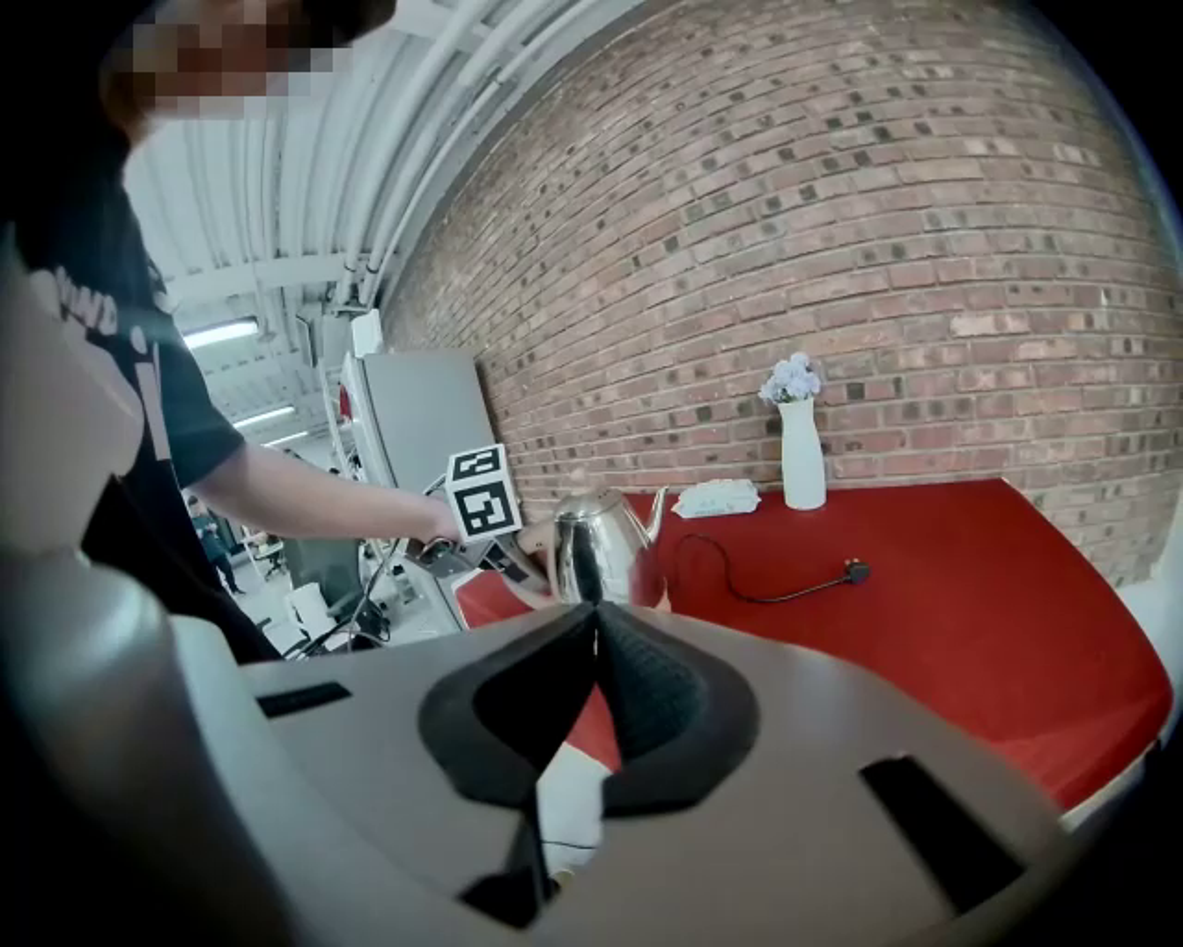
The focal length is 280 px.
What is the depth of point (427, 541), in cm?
29.5
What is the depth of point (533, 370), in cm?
109.6
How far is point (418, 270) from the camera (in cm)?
148.8
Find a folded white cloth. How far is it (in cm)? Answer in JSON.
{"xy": [719, 498], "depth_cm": 63.6}
